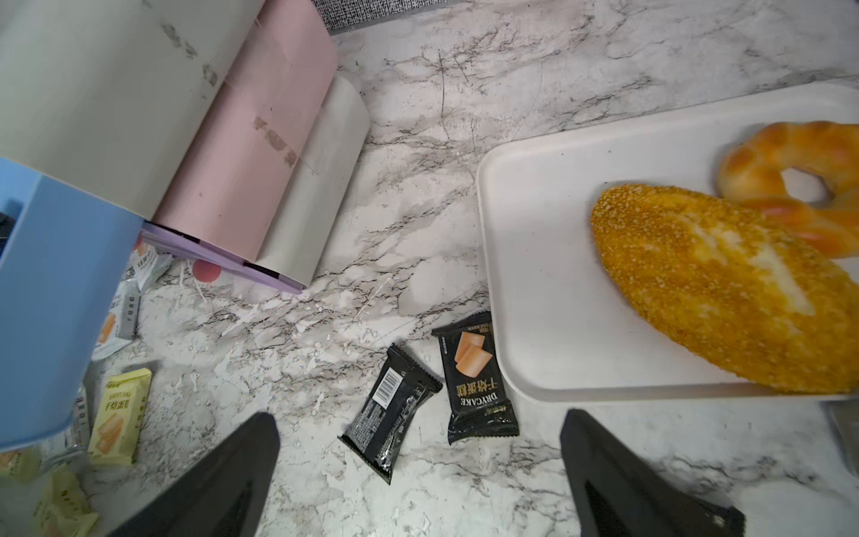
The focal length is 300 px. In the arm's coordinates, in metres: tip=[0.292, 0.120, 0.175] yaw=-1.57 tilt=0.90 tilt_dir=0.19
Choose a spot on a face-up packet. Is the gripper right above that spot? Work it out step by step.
Face-up packet: pixel (478, 385)
Where the gripper would land: (465, 415)
Offset right in the image ~ 0.012 m
Offset up in the image ~ 0.020 m
Image right, in the arm's axes = (cos(yaw), sin(yaw)) = (cos(-1.57), sin(-1.57)) = (0.001, -1.000)
Image up, in the arm's axes = (-sin(yaw), cos(yaw)) = (1.000, 0.001)
Move = offset right * image right + offset up * image up = 0.012 * (0.001, -1.000) + 0.020 * (1.000, 0.001) = (0.020, -0.012) m
Target = tip + move = (0.292, 0.120) + (0.020, -0.012) = (0.312, 0.108) m
Length of the move = sqrt(0.020**2 + (-0.012)**2) = 0.023 m
Lined up (within 0.02 m)? 0.023 >= 0.02, so no
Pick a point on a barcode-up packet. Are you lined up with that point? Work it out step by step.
Barcode-up packet: pixel (390, 414)
Where the gripper would land: (465, 415)
Offset right in the image ~ -0.059 m
Offset up in the image ~ -0.001 m
Image right, in the arm's axes = (cos(yaw), sin(yaw)) = (cos(-1.57), sin(-1.57)) = (0.001, -1.000)
Image up, in the arm's axes = (-sin(yaw), cos(yaw)) = (1.000, 0.001)
Move = offset right * image right + offset up * image up = -0.059 * (0.001, -1.000) + (-0.001) * (1.000, 0.001) = (-0.001, 0.059) m
Target = tip + move = (0.292, 0.120) + (-0.001, 0.059) = (0.291, 0.179) m
Length of the move = sqrt((-0.001)**2 + 0.059**2) = 0.059 m
Lined up (within 0.02 m)? 0.059 >= 0.02, so no
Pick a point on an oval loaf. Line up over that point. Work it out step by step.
Oval loaf: pixel (725, 288)
Where the gripper would land: (465, 415)
Offset right in the image ~ 0.160 m
Offset up in the image ~ 0.066 m
Image right, in the arm's axes = (cos(yaw), sin(yaw)) = (cos(-1.57), sin(-1.57)) = (0.001, -1.000)
Image up, in the arm's axes = (-sin(yaw), cos(yaw)) = (1.000, 0.001)
Move = offset right * image right + offset up * image up = 0.160 * (0.001, -1.000) + 0.066 * (1.000, 0.001) = (0.066, -0.160) m
Target = tip + move = (0.292, 0.120) + (0.066, -0.160) = (0.358, -0.040) m
Length of the move = sqrt(0.066**2 + (-0.160)**2) = 0.173 m
Already lined up (within 0.02 m)? 0.173 >= 0.02, so no
